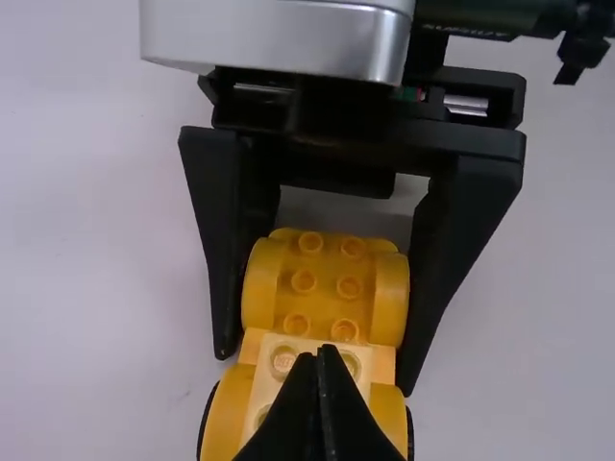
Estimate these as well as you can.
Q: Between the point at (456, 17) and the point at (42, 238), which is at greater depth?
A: The point at (42, 238) is further away.
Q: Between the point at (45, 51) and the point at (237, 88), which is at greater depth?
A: The point at (45, 51) is further away.
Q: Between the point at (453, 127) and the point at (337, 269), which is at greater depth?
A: The point at (337, 269) is further away.
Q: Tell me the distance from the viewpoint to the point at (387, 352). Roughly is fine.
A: 121mm from the camera.
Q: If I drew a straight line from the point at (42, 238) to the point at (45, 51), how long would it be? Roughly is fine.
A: About 152mm, straight-line.
